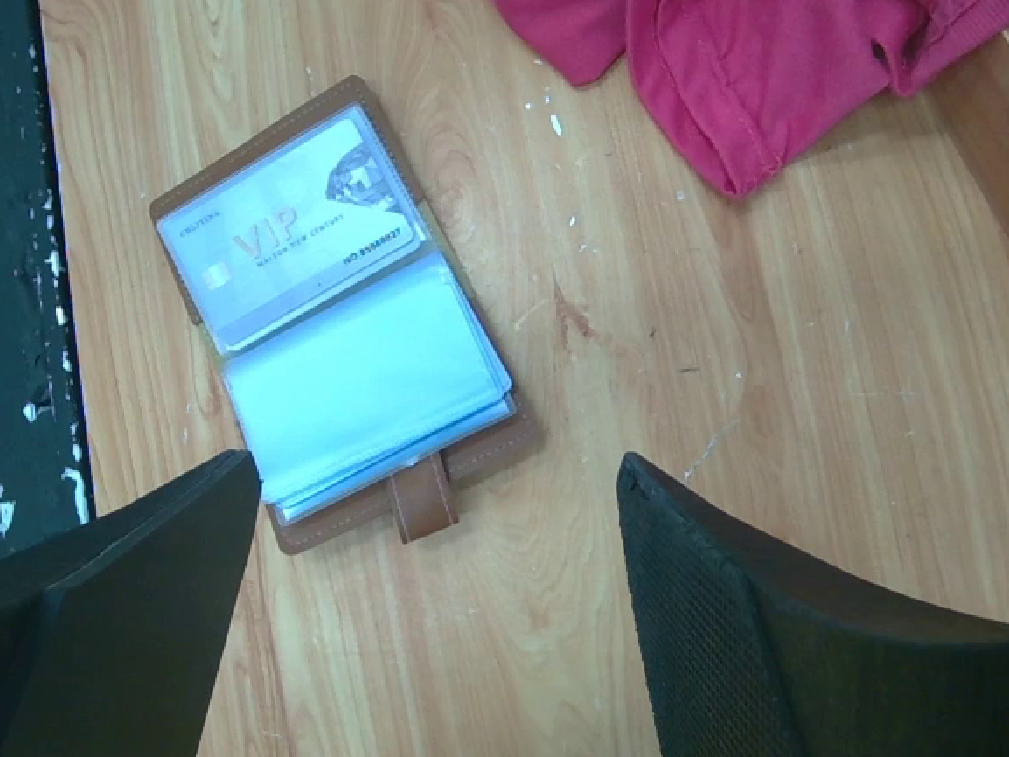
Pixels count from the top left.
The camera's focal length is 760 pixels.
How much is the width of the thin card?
About 6.0 centimeters
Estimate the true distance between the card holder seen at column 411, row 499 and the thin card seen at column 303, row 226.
About 11.2 centimeters
